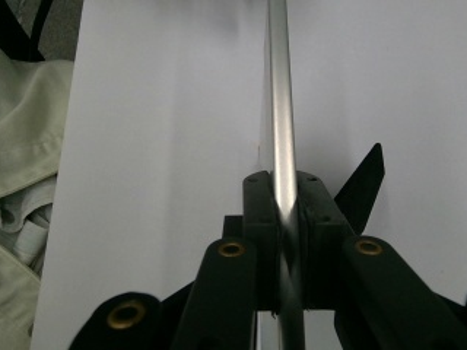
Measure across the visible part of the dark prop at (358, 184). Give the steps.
Actual size ≈ 2.5 cm
Opposite edges: (347, 180), (377, 192)
Size in the image = √((377 − 347)² + (192 − 180)²) = 32 px
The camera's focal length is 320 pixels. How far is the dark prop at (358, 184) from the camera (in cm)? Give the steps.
Distance = focal length × actual size ÷ size in the image = 320 × 2.5 ÷ 32 = 25.0 cm
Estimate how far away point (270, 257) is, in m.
0.078
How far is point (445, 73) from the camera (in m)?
0.275
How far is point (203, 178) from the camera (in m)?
0.261
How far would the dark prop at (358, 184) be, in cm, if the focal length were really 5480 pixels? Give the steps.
Distance = focal length × actual size ÷ size in the image = 5480 × 2.5 ÷ 32 = 428.1 cm
